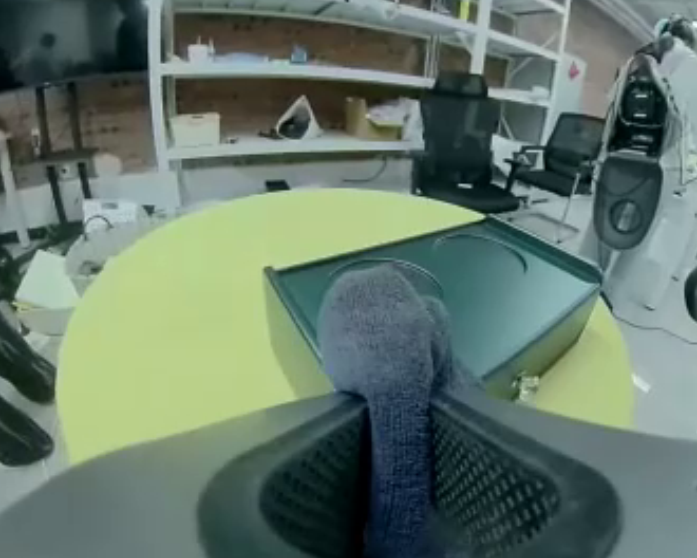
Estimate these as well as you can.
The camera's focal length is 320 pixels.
between pixel (x=588, y=252) and pixel (x=450, y=30) which is further from camera
Tell me briefly.
Answer:
For pixel (x=588, y=252) versus pixel (x=450, y=30), the deeper object is pixel (x=450, y=30).
between pixel (x=657, y=277) and pixel (x=533, y=155) which is further from camera
Tell me briefly.
Answer:
For pixel (x=657, y=277) versus pixel (x=533, y=155), the deeper object is pixel (x=533, y=155).
between pixel (x=400, y=309) and pixel (x=632, y=218) which is further from camera
Tell me briefly.
Answer:
For pixel (x=400, y=309) versus pixel (x=632, y=218), the deeper object is pixel (x=632, y=218).
What's the distance from my viewpoint to pixel (x=497, y=292)? Tell me briefly.
Answer:
The depth of pixel (x=497, y=292) is 0.7 ft.
